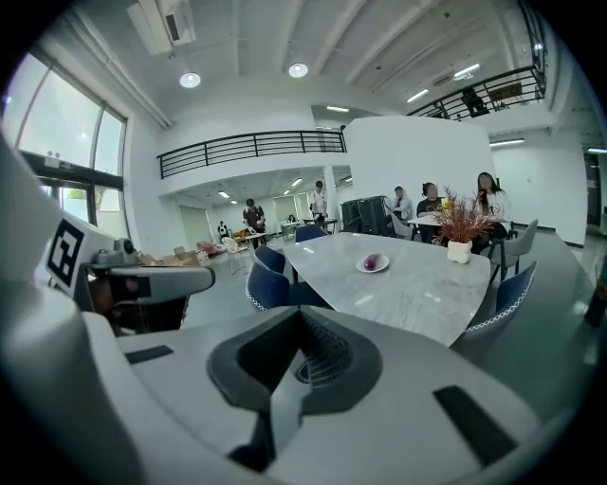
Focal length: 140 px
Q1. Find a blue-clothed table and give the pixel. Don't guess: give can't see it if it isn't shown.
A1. can't see it

Q2. Find any table and give the pixel. Don't guess: give can't see it if it isn't shown.
A2. (417, 283)

